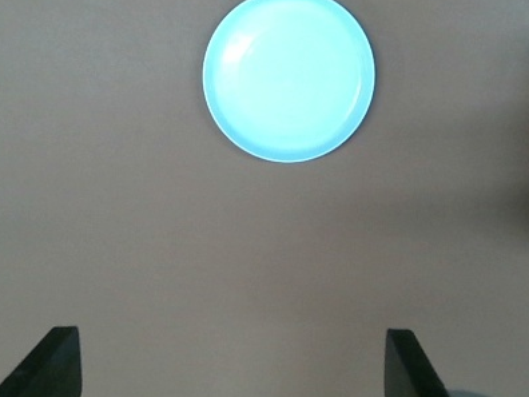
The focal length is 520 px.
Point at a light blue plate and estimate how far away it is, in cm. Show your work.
Pixel: (289, 62)
Edges: (203, 75), (374, 75)
Apparent size = 374 - 203 = 171 px
Actual size ≈ 18.5 cm
Distance = focal length * actual size / apparent size = 520 * 18.5 / 171 = 56.3 cm
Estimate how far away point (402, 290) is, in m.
0.608
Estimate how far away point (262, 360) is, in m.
0.638
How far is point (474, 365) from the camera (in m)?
0.617
